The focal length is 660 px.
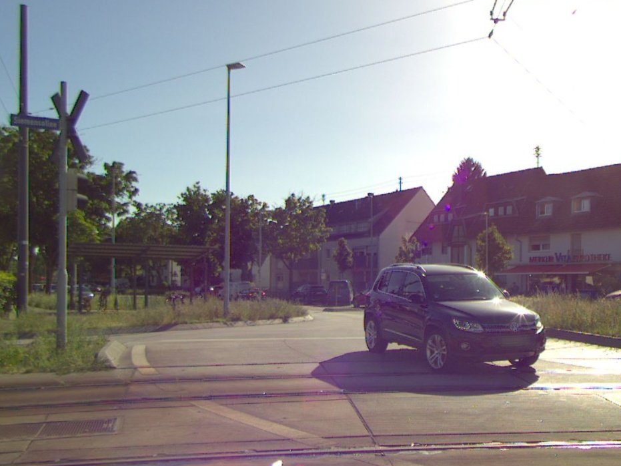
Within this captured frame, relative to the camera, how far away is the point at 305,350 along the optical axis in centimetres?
1207

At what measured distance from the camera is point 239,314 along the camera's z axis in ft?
76.7

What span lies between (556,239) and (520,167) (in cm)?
1246

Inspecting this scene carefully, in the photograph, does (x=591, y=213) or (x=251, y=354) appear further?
(x=591, y=213)

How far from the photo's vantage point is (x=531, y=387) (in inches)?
334

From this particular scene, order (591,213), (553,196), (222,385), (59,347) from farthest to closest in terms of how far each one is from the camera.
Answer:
(553,196)
(591,213)
(59,347)
(222,385)

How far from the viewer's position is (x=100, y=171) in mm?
48071

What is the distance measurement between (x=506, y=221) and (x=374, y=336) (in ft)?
145

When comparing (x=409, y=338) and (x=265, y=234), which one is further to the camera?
(x=265, y=234)

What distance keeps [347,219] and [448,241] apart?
1959cm

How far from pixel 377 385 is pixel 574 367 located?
350 cm

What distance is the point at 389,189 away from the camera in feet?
257

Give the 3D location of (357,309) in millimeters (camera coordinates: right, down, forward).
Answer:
(988, 1489, 13301)

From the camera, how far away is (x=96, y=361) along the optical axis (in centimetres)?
1081

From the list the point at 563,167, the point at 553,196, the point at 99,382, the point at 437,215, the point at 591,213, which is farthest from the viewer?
the point at 437,215

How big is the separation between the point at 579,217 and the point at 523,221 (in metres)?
5.74

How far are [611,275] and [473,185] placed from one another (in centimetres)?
1836

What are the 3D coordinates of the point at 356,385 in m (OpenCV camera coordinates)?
(0.62, 1.93, 8.58)

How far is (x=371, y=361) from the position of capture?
10917 mm

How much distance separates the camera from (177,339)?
47.6ft

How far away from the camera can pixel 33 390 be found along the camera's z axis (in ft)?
28.1

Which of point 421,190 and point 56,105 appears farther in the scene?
point 421,190

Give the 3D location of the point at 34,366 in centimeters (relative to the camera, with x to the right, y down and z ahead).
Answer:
(-420, 199, 1070)
